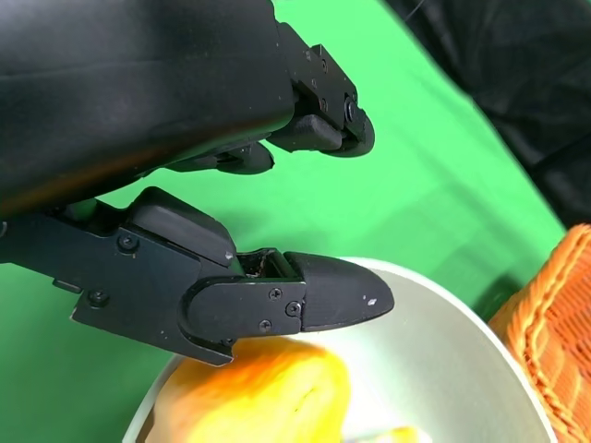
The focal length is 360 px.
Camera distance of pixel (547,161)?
746 mm.
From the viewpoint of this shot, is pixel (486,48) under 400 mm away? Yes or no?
No.
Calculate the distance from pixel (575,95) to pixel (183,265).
833 mm.
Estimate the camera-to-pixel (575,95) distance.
674 mm.
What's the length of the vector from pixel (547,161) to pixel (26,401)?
888 mm.
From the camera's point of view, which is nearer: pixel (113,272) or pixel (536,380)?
Pixel (113,272).
